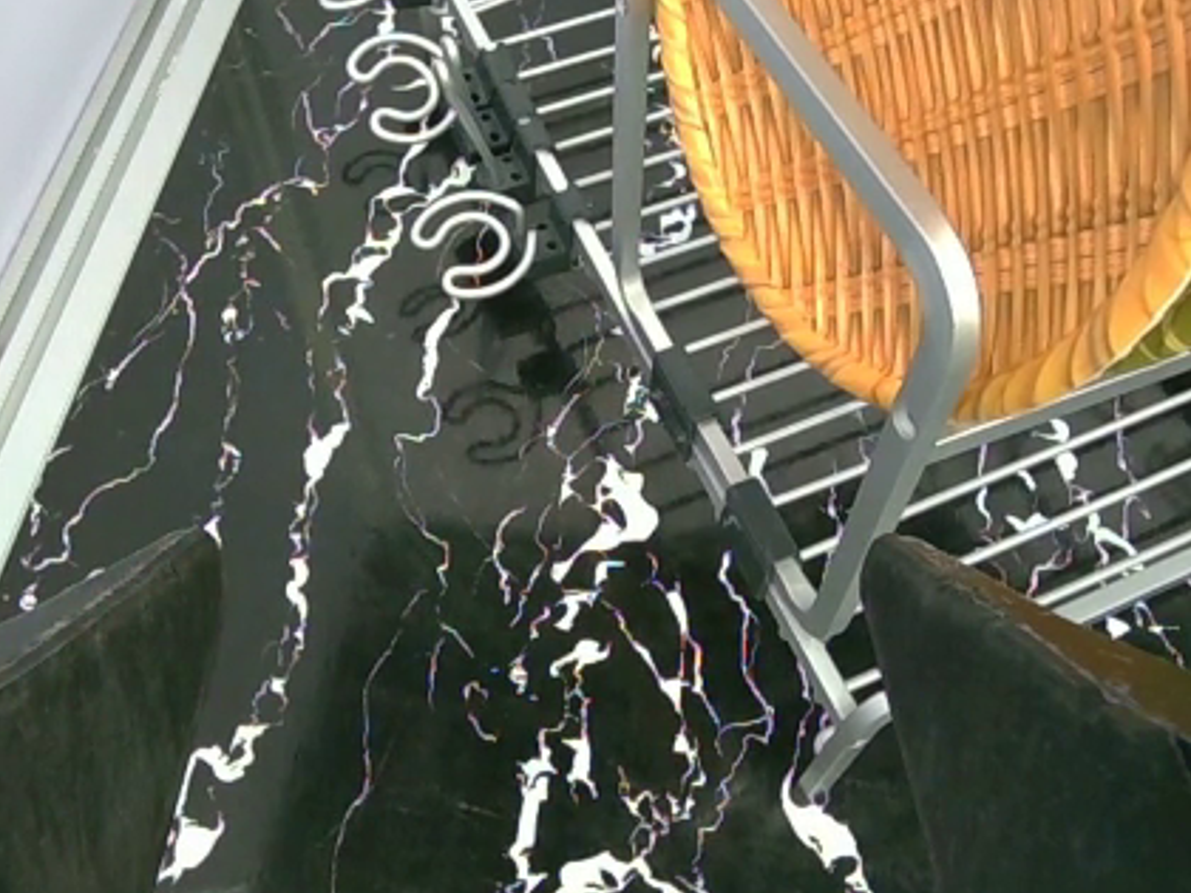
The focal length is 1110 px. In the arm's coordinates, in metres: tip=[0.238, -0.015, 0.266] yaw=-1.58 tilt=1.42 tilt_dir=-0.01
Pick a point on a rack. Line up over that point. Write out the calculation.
Rack: pixel (591, 103)
Spot straight below the gripper: (558, 885)
Error right in the image ≈ 0.013 m
Error up in the image ≈ 0.361 m
Image right, in the arm's axes = (cos(yaw), sin(yaw)) = (cos(-1.58), sin(-1.58)) = (-0.009, -1.000)
Image up, in the arm's axes = (-sin(yaw), cos(yaw)) = (1.000, -0.009)
Move = error right × image right + error up × image up = 0.013 × (-0.009, -1.000) + 0.361 × (1.000, -0.009) = (0.361, -0.016) m
Target = tip + move = (0.238, -0.015) + (0.361, -0.016) = (0.599, -0.031) m
Length of the move = √(0.361² + (-0.016)²) = 0.361 m
Lined up before moving (within 0.02 m)? 0.361 ≥ 0.02, so no
